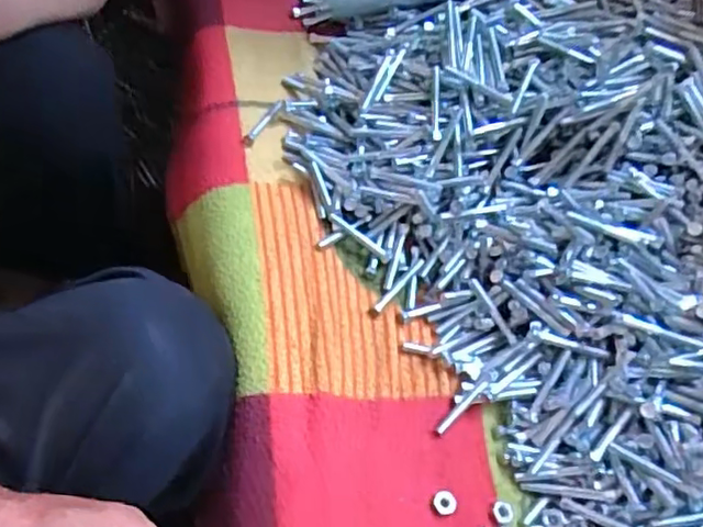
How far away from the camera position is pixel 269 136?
22.34 inches

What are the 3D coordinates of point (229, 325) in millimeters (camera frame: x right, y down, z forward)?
(-87, 44, 468)

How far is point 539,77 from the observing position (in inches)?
21.70

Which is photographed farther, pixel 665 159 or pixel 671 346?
pixel 665 159

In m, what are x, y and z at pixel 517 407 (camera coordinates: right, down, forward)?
(0.114, 0.101, 0.484)

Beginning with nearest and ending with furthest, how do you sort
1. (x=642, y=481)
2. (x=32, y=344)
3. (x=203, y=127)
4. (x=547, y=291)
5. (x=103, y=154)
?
(x=32, y=344) < (x=642, y=481) < (x=547, y=291) < (x=203, y=127) < (x=103, y=154)

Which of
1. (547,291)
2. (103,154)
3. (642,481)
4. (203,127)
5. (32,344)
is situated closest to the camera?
(32,344)

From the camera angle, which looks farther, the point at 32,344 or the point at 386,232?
the point at 386,232

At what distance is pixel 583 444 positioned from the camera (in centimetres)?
46.1

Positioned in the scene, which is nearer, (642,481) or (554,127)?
(642,481)

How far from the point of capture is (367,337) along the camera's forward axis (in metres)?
0.49

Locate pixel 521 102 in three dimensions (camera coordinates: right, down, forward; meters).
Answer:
(0.127, -0.122, 0.540)

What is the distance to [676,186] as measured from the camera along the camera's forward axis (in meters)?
0.53

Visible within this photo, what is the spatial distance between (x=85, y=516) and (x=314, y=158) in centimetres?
32.5

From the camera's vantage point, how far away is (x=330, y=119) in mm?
581

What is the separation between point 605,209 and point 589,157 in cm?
4.5

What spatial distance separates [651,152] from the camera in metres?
0.53

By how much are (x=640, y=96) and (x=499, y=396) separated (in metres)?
0.24

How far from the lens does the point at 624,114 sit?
525mm

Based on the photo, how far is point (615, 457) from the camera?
1.490ft

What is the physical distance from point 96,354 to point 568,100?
0.39 meters

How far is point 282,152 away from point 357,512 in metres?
0.29

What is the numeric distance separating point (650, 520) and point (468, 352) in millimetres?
154
